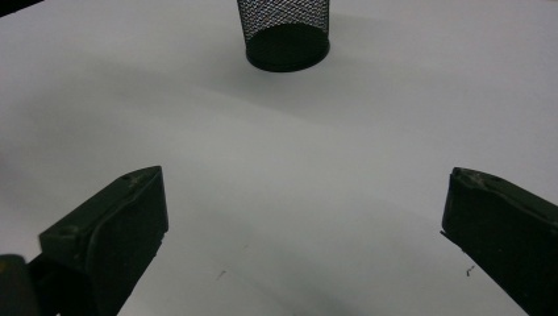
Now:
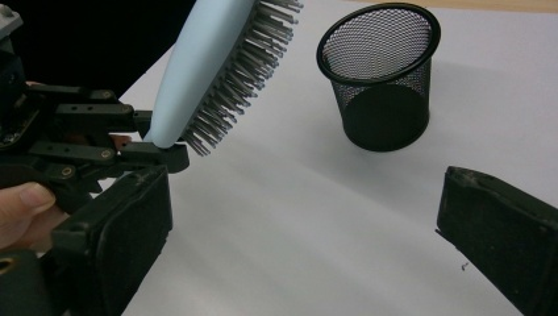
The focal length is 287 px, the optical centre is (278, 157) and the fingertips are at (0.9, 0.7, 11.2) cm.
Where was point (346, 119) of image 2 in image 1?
[250, 40]
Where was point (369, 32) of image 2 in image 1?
out of view
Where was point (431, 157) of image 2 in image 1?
[335, 80]
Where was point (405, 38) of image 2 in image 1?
out of view
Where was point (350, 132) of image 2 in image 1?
[252, 52]
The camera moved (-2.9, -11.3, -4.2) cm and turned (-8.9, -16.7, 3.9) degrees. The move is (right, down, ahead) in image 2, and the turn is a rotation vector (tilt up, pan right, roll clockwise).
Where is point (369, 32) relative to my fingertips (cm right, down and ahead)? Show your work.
In image 1: out of view, so can't triangulate
Depth by eye ≈ 25.5 cm
Right of the camera = (x - centre x) * depth / focal length = (369 - 278) * 25.5 / 287 = 8.1 cm
Down from the camera = (y - centre y) * depth / focal length = (32 - 157) * 25.5 / 287 = -11.1 cm
From the fingertips = (right, down, depth) - fingertips = (8.1, -11.1, 25.5) - (0.9, 0.7, 11.2) = (7.2, -11.8, 14.3) cm
Is that point where the fingertips would close? no
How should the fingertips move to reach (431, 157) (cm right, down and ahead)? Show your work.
In image 1: (335, 80)
Lens distortion: small
With the camera's turn undone = (335, 80) rotated by (8.9, 16.7, -3.9) degrees = (429, 10)
Disparity in y = 10 - 157 = -147 px
Pixels from centre = 10 - 157 = -147 px
Depth = (focal length * move down - pixels from centre * move ahead) / disparity = (287 * (-11.3) - (-147) * (-4.2)) / (-147) = (-3243.1 - 617.4) / (-147) = -3860.5 / (-147) = 26.3 cm
Right of the camera = (x - centre x) * depth / focal length = (431 - 278) * 26.3 / 287 = 14.0 cm
Down from the camera = (y - centre y) * depth / focal length = (157 - 157) * 26.3 / 287 = 0.0 cm
From the fingertips = (right, down, depth) - fingertips = (14.0, 0.0, 26.3) - (0.9, 0.7, 11.2) = (13.1, -0.7, 15.1) cm
Is that point where the fingertips would close? no
